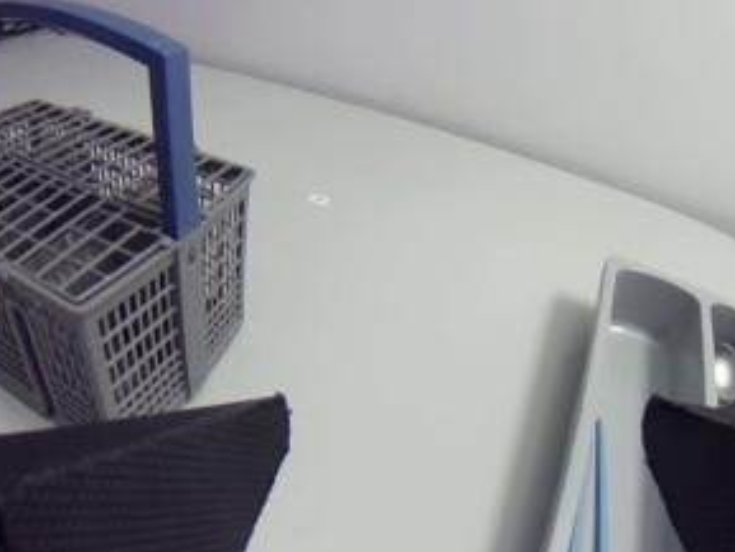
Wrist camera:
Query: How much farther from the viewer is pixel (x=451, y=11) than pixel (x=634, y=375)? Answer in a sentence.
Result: The gap is 10.4 inches.
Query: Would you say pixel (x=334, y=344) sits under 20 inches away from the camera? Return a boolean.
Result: true
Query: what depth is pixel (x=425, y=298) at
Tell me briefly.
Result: Somewhere near 17.9 inches.
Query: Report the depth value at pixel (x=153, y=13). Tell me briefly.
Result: 32.6 inches from the camera.
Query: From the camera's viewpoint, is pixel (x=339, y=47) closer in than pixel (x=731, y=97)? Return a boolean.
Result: false
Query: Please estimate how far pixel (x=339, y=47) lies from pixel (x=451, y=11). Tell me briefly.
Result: Roughly 6.5 inches.
